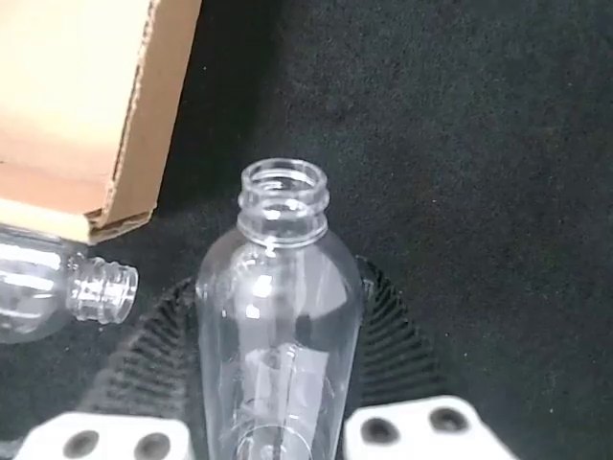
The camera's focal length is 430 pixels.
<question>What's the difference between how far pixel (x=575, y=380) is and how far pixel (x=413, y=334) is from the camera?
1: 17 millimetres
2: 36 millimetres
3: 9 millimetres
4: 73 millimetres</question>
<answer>4: 73 millimetres</answer>
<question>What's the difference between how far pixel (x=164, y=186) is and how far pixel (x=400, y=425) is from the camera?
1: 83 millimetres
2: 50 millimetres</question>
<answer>1: 83 millimetres</answer>
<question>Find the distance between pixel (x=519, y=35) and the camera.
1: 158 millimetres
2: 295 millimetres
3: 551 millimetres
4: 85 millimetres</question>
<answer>1: 158 millimetres</answer>
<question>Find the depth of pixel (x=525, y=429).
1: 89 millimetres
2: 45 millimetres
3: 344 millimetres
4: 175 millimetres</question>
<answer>4: 175 millimetres</answer>
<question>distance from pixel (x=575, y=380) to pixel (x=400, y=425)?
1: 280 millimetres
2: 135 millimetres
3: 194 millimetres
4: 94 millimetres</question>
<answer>2: 135 millimetres</answer>
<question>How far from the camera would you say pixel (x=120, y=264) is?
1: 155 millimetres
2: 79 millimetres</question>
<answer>1: 155 millimetres</answer>
